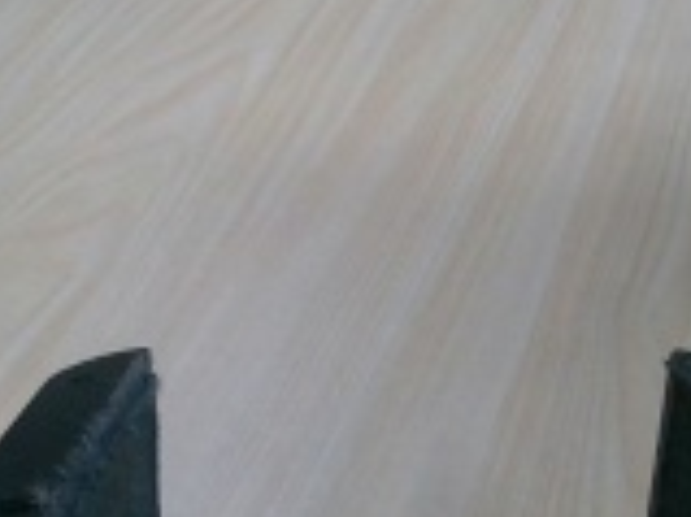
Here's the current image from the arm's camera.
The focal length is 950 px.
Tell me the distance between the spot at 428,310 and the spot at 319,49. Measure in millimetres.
The distance separating the spot at 428,310 and the spot at 319,49 is roughly 143 mm.
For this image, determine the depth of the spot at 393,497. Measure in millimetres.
The camera sees the spot at 393,497 at a depth of 210 mm.
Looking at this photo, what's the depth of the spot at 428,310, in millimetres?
The distance from the camera to the spot at 428,310 comes out to 257 mm.
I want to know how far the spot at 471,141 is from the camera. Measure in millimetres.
The spot at 471,141 sits 319 mm from the camera.
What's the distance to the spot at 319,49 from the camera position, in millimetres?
Seen from the camera, the spot at 319,49 lies at a depth of 363 mm.
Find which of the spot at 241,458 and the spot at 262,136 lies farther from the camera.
In terms of distance to the camera, between the spot at 241,458 and the spot at 262,136 the larger belongs to the spot at 262,136.
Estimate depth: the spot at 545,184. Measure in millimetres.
The spot at 545,184 lies at roughly 302 mm from the camera.
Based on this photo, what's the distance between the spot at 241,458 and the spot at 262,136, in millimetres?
The distance from the spot at 241,458 to the spot at 262,136 is 133 mm.
